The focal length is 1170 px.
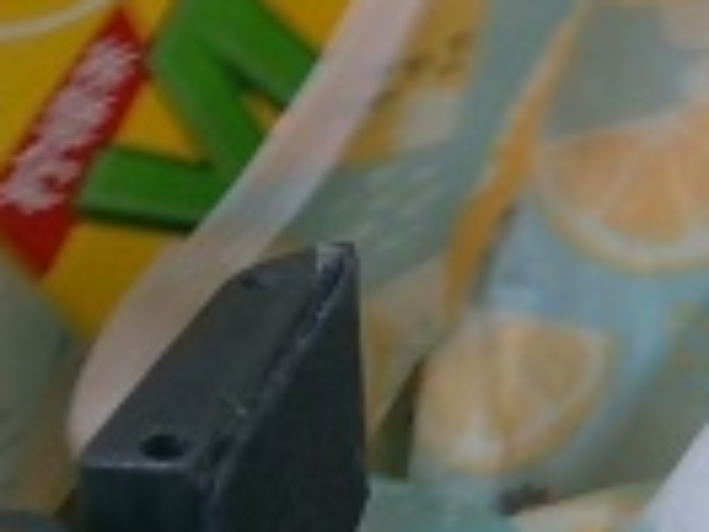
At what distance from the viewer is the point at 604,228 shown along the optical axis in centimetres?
15.7

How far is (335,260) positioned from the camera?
0.100 meters

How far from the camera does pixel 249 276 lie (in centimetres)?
10.0

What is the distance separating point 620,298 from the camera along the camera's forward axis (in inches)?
6.13

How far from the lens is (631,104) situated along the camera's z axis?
0.159 m

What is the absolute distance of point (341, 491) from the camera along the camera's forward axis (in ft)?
0.314

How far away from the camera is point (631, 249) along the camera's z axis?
0.512ft

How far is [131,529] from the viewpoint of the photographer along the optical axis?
0.240ft
